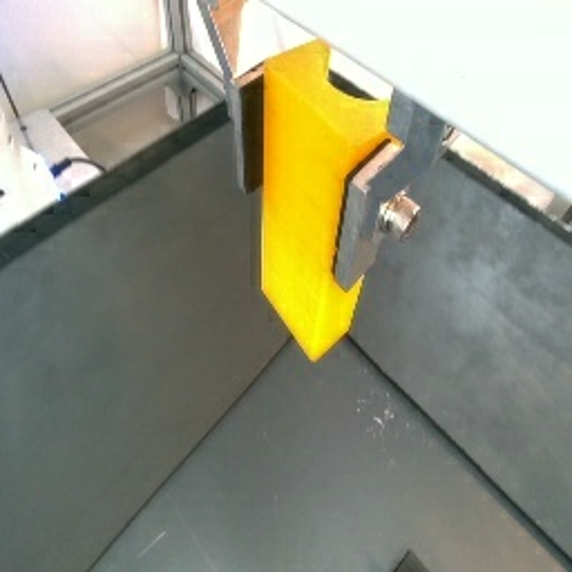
how far between the spot at pixel column 148, row 535 and the spot at pixel column 503, row 342
In cm, please. Reply in plain English. 40.0 cm
Give an estimate of the distance between the spot at pixel column 92, row 369 and the spot at pixel column 132, row 550. In cm, please. Reply in plain English. Just about 13.8 cm.
What is the depth value of the spot at pixel column 132, row 550? In cm, please. Reply in plain English. It's roughly 33.4 cm from the lens.
How far back from the lens is the spot at pixel column 92, row 369? In cm, please. Reply in plain English. Approximately 31.5 cm.
The spot at pixel column 148, row 535 — depth? In cm, please. Reply in plain English. 34.1 cm from the camera.
